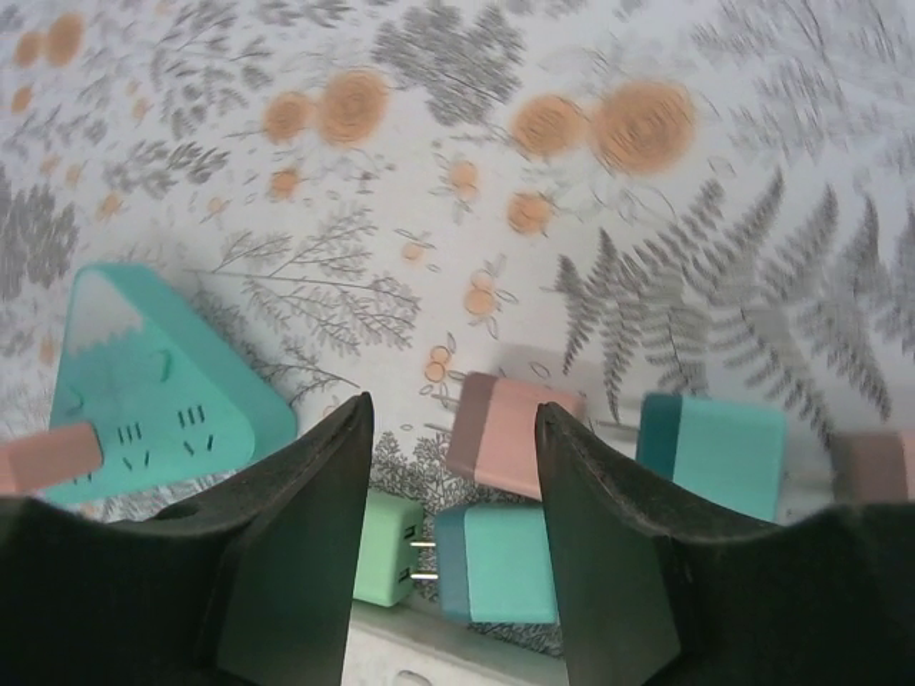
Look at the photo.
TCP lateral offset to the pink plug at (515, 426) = 0.02 m right
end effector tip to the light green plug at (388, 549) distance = 0.10 m
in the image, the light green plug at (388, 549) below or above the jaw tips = below
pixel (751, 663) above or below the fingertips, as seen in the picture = below
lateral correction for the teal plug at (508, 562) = 0.02 m right
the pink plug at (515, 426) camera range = 0.21 m
